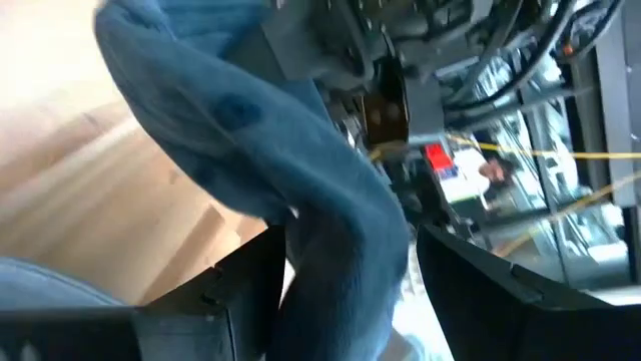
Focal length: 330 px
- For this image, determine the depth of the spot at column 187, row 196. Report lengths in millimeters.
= 255
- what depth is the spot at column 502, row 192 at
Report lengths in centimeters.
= 293.8
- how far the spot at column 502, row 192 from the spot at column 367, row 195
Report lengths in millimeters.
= 3267
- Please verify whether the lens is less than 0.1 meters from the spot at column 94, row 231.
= no
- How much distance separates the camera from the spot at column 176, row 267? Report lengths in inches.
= 8.8
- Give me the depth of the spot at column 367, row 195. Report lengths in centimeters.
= 8.5
